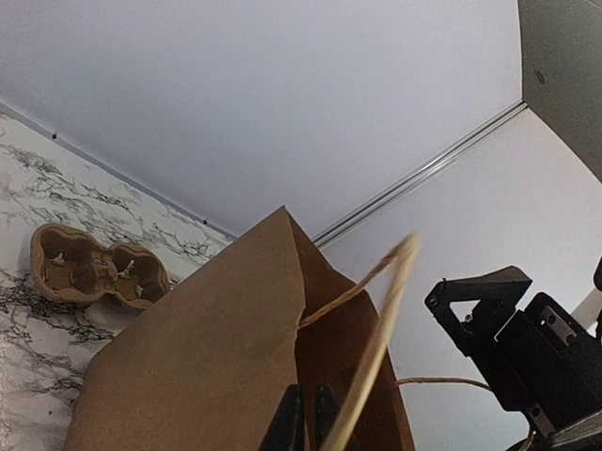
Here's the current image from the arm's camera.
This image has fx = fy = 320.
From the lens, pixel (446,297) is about 0.153 m away.
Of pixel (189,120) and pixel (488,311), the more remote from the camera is pixel (189,120).
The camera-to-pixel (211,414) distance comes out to 0.123 m.
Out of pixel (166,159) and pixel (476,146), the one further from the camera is pixel (476,146).
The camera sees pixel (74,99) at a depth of 0.410 m.
